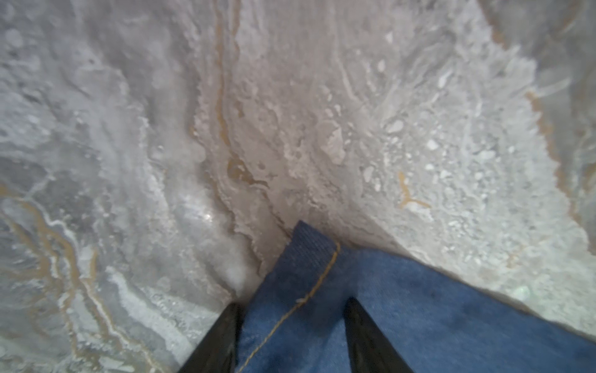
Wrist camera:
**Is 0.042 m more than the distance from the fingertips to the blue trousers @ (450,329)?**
no

